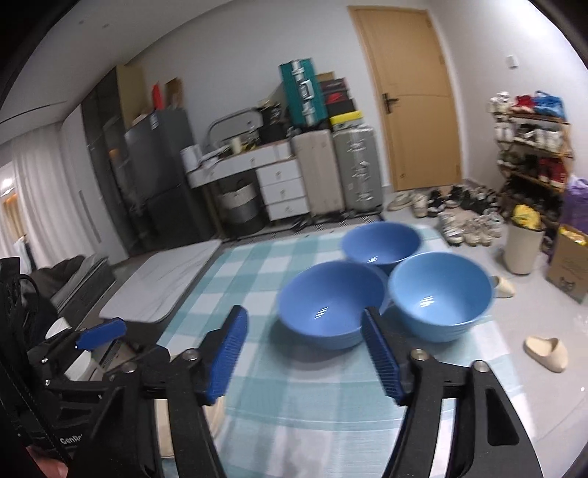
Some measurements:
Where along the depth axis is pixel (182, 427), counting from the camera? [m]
0.041 meters
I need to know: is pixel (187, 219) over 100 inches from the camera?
Nope
